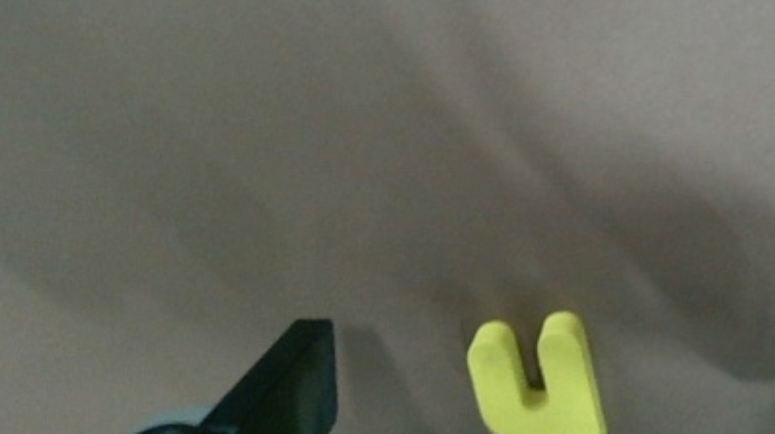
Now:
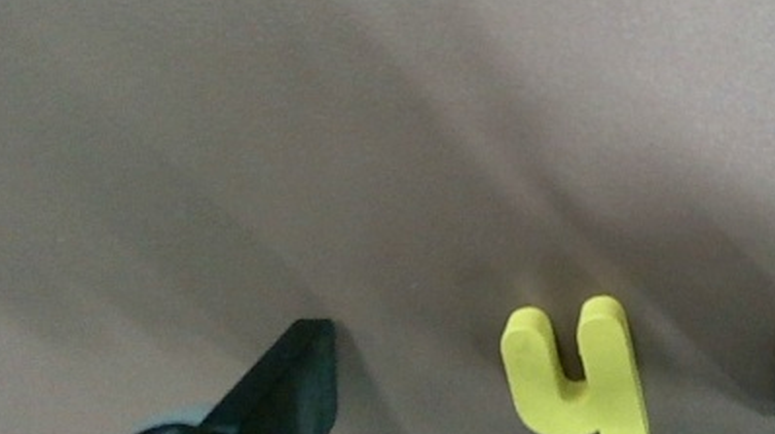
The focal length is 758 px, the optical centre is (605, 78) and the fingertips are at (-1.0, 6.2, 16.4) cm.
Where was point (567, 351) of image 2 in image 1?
[529, 362]
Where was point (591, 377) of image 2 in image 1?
[550, 388]
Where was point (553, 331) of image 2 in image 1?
[518, 344]
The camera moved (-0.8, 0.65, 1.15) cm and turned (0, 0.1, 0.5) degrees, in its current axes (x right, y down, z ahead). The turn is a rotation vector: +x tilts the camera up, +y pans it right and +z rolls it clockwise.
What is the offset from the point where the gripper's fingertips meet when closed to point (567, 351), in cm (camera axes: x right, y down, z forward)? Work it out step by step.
Same point in image 1: (529, 362)
Lens distortion: small
Without the rotation = (529, 362) rotated by (0, -0.1, -0.5) degrees = (530, 363)
Disparity in x = 530 - 567 = -37 px
Pixels from centre = 530 - 605 = -75 px
Depth = (focal length * move right - pixels from centre * move ahead) / disparity = (758 * (-0.8) - (-75) * 1.15) / (-37) = (-606.4 - (-86.25)) / (-37) = -520.15 / (-37) = 14.1 cm
Right of the camera = (x - centre x) * depth / focal length = (567 - 605) * 14.1 / 758 = -0.7 cm
Down from the camera = (y - centre y) * depth / focal length = (351 - 78) * 14.1 / 758 = 5.1 cm
From the fingertips = (right, down, depth) - fingertips = (-0.7, 5.1, 14.1) - (-1.0, 6.2, 16.4) = (0.3, -1.1, -2.3) cm
Would closing now pinch that exact spot? maybe
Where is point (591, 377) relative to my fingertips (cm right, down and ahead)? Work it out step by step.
Same point in image 1: (550, 388)
Lens distortion: small
Without the rotation = (550, 388) rotated by (0, -0.1, -0.5) degrees = (551, 389)
Disparity in x = 551 - 591 = -40 px
Pixels from centre = 551 - 605 = -54 px
Depth = (focal length * move right - pixels from centre * move ahead) / disparity = (758 * (-0.8) - (-54) * 1.15) / (-40) = (-606.4 - (-62.1)) / (-40) = -544.3 / (-40) = 13.6 cm
Right of the camera = (x - centre x) * depth / focal length = (591 - 605) * 13.6 / 758 = -0.3 cm
Down from the camera = (y - centre y) * depth / focal length = (377 - 78) * 13.6 / 758 = 5.4 cm
From the fingertips = (right, down, depth) - fingertips = (-0.3, 5.4, 13.6) - (-1.0, 6.2, 16.4) = (0.7, -0.8, -2.8) cm
Would closing now pinch that exact spot? maybe
